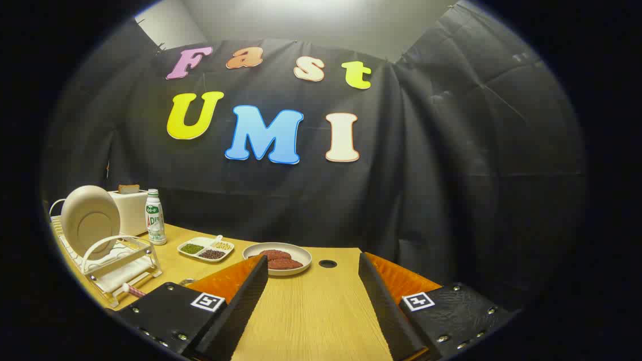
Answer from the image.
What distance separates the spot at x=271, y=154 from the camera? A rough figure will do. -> 0.81 meters
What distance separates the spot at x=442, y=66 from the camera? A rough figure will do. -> 0.64 meters
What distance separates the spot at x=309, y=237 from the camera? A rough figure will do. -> 0.80 meters
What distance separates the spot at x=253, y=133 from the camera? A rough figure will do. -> 0.80 meters
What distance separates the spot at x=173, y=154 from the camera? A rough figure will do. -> 0.69 meters
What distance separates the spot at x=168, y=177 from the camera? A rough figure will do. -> 0.67 meters
